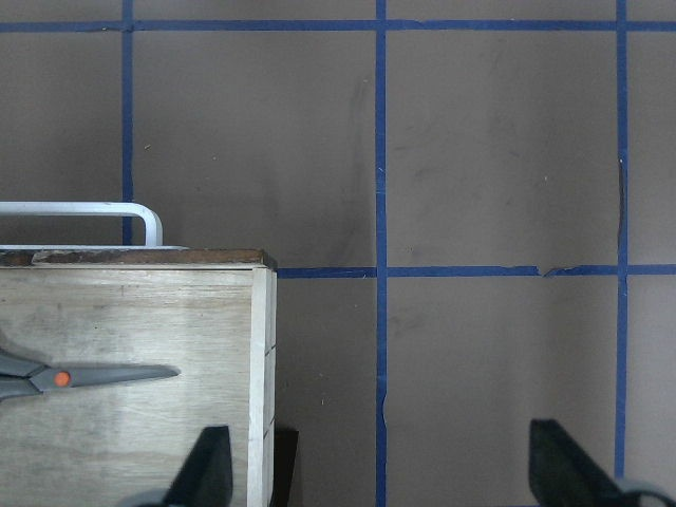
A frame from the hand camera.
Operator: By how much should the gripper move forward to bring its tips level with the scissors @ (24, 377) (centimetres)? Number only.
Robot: 18
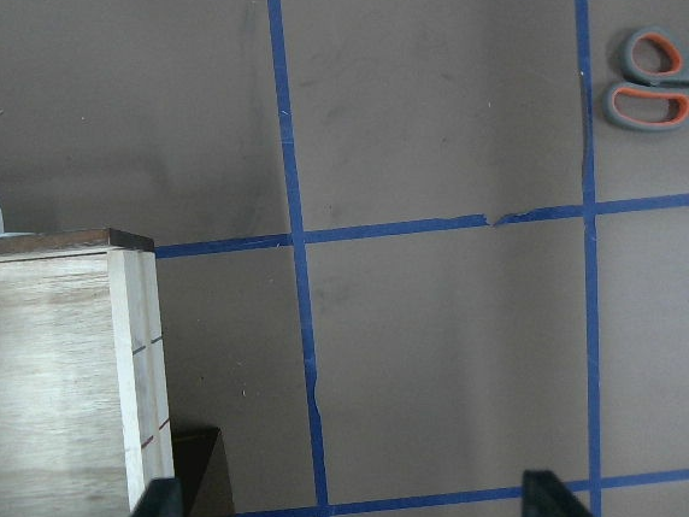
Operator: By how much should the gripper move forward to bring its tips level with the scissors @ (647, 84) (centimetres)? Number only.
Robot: 30
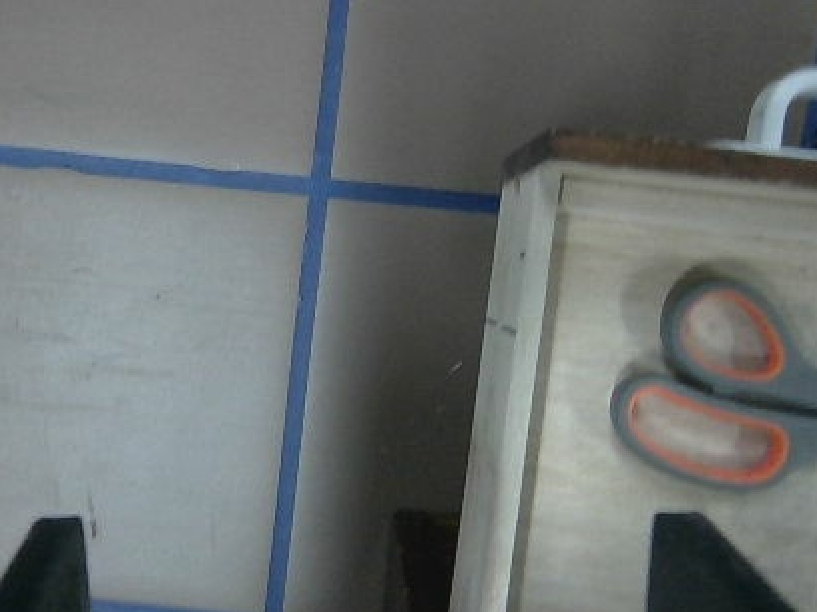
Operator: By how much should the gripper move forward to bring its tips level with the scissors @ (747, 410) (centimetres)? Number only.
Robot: 20
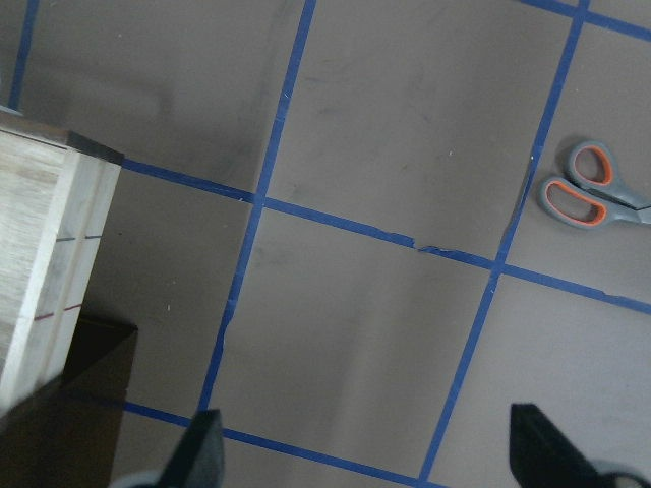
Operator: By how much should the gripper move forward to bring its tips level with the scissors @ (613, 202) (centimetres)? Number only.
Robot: 29
